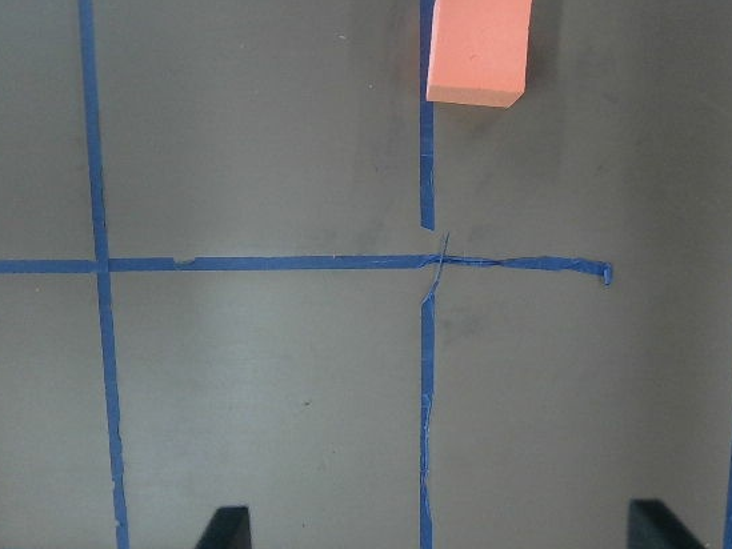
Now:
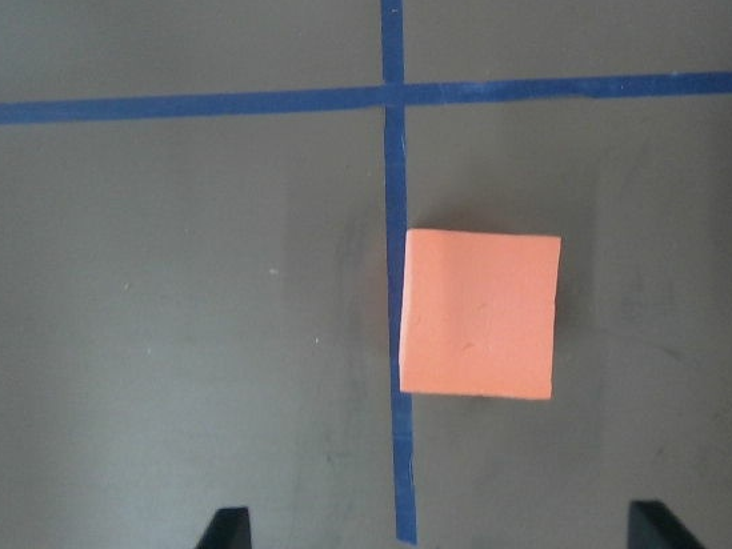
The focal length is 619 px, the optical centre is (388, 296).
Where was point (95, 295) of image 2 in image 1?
[222, 52]
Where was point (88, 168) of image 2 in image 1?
out of view
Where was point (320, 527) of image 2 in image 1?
[369, 217]
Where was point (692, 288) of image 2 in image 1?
[624, 52]
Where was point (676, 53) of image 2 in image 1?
out of view
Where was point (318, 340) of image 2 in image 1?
[371, 85]
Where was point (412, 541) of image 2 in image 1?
[431, 228]
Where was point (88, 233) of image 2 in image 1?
[218, 8]
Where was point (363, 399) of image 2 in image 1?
[401, 127]
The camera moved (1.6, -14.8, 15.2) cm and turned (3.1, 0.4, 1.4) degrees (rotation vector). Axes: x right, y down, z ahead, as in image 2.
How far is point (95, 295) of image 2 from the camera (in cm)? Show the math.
In image 1: (222, 52)
Lens distortion: small
Corrected for the turn = (222, 52) rotated by (-3.1, -0.4, -1.4) degrees = (215, 94)
Disparity in y = 94 − 295 = -201 px
Pixels from centre = 94 − 296 = -202 px
Depth = (focal length × move down − pixels from centre × move ahead) / disparity = (619 × (-14.8) − (-202) × 15.2) / (-201) = (-9161.2 − (-3070.4)) / (-201) = -6090.8 / (-201) = 30.3 cm
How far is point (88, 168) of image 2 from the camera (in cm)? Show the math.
In image 1: out of view, so can't triangulate
Depth by eye ≈ 29.4 cm
